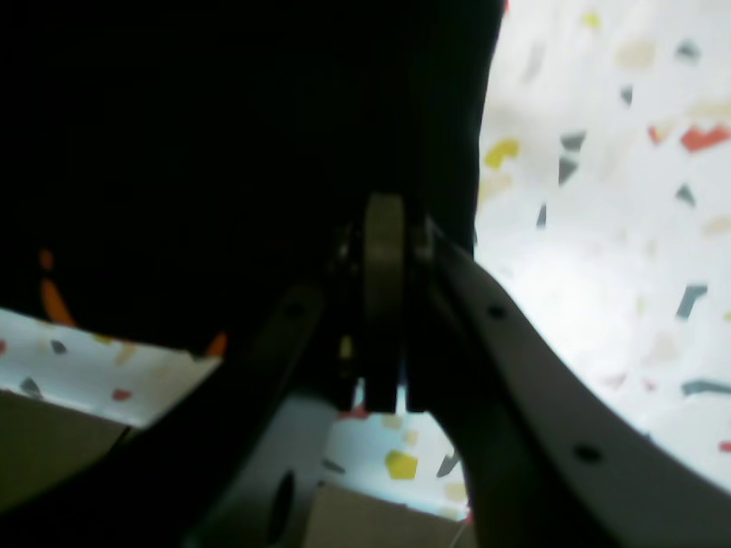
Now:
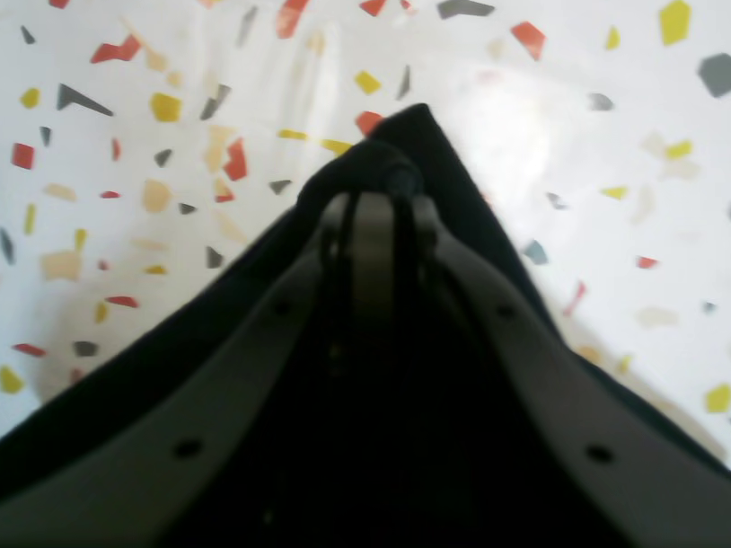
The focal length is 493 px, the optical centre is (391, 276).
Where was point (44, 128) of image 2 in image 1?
out of view
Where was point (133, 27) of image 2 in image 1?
out of view
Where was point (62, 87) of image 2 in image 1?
out of view
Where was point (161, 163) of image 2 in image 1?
out of view
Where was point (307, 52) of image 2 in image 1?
out of view
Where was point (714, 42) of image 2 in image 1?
out of view
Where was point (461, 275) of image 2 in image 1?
on the gripper
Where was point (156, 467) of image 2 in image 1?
on the gripper
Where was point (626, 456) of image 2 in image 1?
on the gripper
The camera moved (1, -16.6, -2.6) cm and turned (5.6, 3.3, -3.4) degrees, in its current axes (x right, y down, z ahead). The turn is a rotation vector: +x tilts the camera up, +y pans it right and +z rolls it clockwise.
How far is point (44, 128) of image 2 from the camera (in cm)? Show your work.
Match in image 1: out of view, so can't triangulate
Depth by eye: about 19.6 cm
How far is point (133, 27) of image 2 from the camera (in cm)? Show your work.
Match in image 1: out of view, so can't triangulate
Depth by eye: about 18.7 cm
